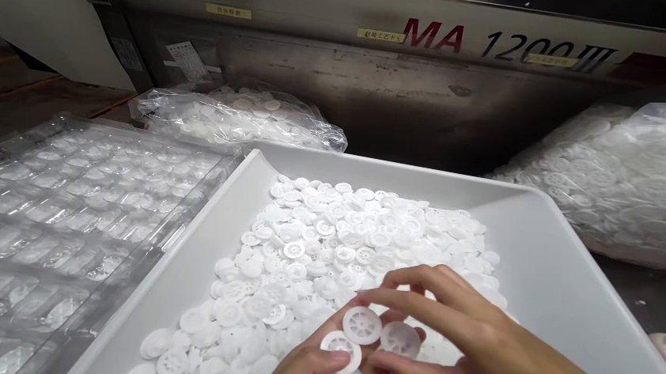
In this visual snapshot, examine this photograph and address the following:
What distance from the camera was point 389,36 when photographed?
1.237ft

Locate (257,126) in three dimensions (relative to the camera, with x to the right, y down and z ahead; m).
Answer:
(-0.122, -0.130, 0.385)

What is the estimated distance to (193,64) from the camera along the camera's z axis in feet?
1.427

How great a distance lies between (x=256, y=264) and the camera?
326 millimetres

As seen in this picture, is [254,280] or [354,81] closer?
[254,280]

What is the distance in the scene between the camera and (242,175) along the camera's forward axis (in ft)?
1.237

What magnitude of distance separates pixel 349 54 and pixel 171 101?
12.31 inches

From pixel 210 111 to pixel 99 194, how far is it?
0.225m

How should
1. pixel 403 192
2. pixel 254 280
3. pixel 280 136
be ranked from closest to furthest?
pixel 254 280 → pixel 280 136 → pixel 403 192

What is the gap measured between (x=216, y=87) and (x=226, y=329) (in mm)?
507

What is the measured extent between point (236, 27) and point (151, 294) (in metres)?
0.504

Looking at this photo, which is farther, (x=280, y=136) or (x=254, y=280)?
(x=280, y=136)

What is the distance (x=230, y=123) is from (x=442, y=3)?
410mm

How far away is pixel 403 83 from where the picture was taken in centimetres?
44.9

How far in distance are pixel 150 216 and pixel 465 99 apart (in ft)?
1.873

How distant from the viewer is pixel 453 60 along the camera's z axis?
0.410 metres

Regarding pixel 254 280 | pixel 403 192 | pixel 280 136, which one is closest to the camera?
pixel 254 280

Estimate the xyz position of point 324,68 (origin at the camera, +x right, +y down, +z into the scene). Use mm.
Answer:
(-16, -288, 437)

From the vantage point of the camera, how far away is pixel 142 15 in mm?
371

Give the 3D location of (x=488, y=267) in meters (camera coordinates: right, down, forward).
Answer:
(0.216, 0.147, 0.389)

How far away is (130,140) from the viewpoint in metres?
0.377

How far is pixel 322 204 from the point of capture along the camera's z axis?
42.0 cm
